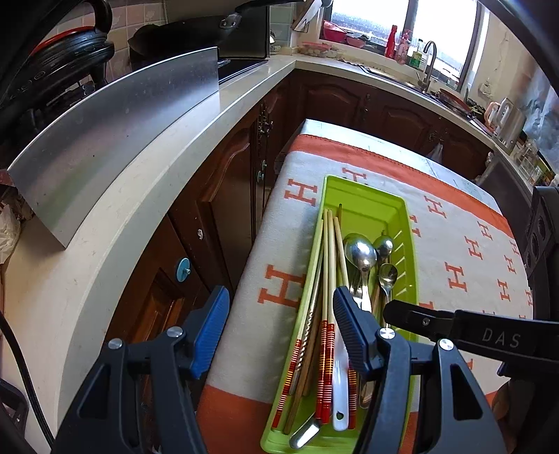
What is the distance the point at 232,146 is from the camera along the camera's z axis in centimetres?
38.5

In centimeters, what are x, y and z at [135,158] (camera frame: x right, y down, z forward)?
(-15.2, -8.3, 18.0)

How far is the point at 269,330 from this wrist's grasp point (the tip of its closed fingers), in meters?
0.083

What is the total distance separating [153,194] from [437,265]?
364 millimetres

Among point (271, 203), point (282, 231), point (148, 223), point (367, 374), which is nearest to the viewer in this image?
point (367, 374)

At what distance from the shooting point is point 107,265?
11.7 centimetres

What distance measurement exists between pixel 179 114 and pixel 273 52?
80.9 centimetres

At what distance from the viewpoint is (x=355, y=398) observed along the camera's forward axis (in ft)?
0.453

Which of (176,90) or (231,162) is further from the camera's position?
(231,162)

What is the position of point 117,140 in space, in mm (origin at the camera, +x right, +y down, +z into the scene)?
(-155, -93, 149)

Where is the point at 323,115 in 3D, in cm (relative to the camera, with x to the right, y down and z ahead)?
(20.0, -53.3, 82.1)

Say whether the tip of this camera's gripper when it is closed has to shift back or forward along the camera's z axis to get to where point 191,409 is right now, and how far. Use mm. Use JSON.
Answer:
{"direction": "back", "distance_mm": 86}

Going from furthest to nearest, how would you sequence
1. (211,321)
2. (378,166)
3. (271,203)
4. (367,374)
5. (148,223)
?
(378,166) → (271,203) → (148,223) → (211,321) → (367,374)

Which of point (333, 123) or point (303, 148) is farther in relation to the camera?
point (333, 123)

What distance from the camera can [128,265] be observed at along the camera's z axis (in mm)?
142

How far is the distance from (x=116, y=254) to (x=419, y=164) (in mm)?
585

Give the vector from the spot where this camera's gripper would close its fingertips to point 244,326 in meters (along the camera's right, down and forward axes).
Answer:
(-0.033, 0.051, 0.062)

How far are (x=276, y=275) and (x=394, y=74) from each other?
1464mm

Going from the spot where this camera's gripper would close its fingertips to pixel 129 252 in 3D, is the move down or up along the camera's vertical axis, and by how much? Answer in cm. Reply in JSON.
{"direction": "up", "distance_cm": 2.3}

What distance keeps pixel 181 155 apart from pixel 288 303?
0.183m

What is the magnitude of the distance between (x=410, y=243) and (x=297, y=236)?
13.7cm

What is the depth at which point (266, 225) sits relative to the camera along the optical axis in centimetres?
26.7

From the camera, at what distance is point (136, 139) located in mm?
174

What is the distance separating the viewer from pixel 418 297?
172mm

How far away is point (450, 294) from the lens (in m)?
0.225

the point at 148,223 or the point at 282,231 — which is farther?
the point at 282,231

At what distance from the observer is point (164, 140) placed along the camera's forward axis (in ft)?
0.657
